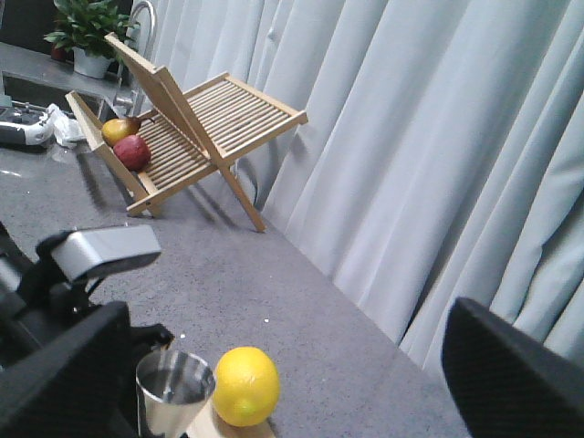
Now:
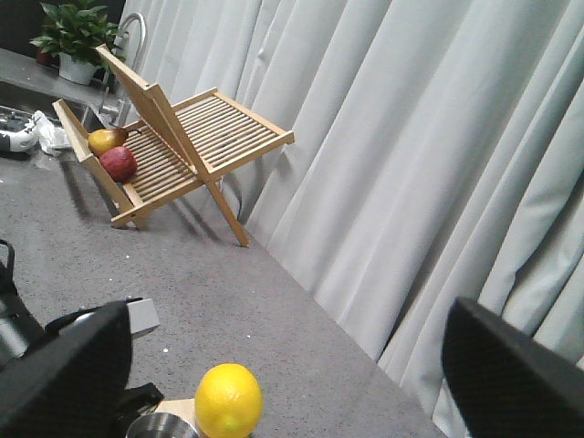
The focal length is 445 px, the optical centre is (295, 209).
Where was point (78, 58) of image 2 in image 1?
[92, 52]
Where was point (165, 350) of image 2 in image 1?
[182, 336]
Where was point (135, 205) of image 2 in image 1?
[150, 193]
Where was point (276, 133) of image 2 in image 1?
[288, 114]
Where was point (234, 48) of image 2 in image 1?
[243, 31]
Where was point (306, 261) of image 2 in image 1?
[323, 244]
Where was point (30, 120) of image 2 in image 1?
[44, 113]
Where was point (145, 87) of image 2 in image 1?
[153, 70]
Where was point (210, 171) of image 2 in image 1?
[223, 155]
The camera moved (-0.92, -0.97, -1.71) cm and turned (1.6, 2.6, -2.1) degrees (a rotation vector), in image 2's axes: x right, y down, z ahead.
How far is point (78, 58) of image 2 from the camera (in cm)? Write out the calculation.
In image 1: (92, 52)
Lens distortion: small
With the camera's turn undone = (92, 52) rotated by (-1.6, -2.6, 2.1) degrees = (75, 55)
Parallax in x = 75 - 78 = -3 px, too small to triangulate
Estimated depth ≈ 186.1 cm
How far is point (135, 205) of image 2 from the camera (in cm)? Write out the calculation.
In image 1: (150, 193)
Lens distortion: small
With the camera's turn undone = (150, 193) rotated by (-1.6, -2.6, 2.1) degrees = (128, 200)
Parallax in x = 128 - 135 = -7 px, too small to triangulate
Estimated depth ≈ 84.7 cm
